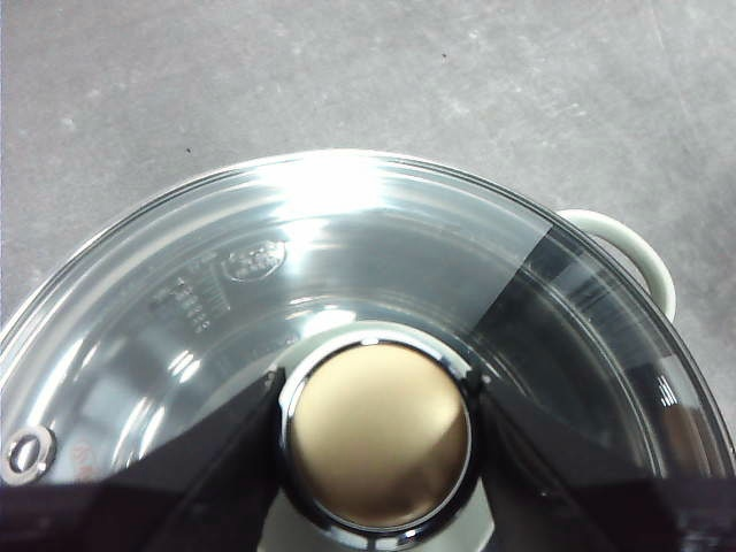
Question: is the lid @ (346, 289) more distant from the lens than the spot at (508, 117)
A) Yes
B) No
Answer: B

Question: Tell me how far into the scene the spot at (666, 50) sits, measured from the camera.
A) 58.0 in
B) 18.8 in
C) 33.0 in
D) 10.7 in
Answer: B

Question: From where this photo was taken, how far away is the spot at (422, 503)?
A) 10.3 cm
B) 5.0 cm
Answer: A

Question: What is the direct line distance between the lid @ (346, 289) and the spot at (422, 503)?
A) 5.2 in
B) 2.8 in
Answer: A

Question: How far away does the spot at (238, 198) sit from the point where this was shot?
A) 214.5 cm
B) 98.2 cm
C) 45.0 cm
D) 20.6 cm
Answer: D

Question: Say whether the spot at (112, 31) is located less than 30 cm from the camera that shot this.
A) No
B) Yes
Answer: A

